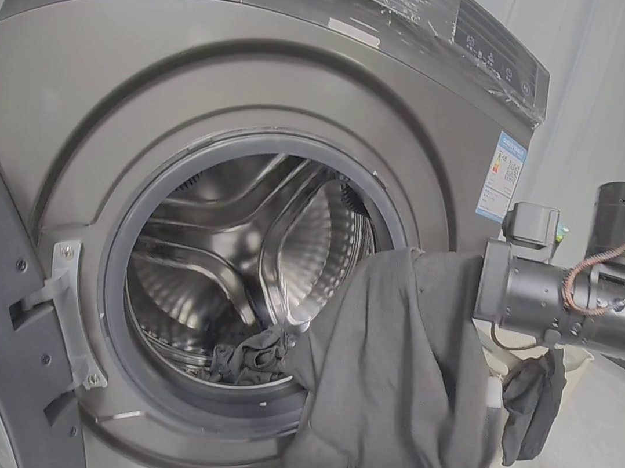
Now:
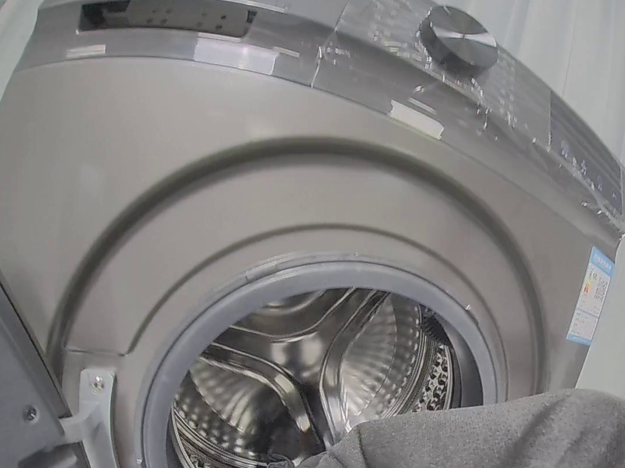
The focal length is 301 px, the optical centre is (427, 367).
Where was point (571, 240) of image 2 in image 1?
[477, 122]
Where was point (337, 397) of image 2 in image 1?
[277, 288]
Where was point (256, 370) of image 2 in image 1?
[200, 263]
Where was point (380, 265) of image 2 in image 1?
[296, 136]
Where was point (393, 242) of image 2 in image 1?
[308, 118]
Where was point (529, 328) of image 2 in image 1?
[438, 198]
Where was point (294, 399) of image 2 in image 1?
[237, 292]
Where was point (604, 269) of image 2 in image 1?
[516, 153]
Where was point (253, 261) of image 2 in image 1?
[193, 138]
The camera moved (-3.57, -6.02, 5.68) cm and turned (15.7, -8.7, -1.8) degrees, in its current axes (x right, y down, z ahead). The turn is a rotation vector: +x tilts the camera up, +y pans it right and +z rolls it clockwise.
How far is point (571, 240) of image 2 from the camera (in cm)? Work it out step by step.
Match in image 1: (477, 122)
Lens distortion: too large to triangulate
Depth ≈ 27.9 cm
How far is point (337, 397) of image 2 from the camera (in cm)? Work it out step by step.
Match in image 1: (277, 288)
Lens distortion: too large to triangulate
Depth ≈ 53.4 cm
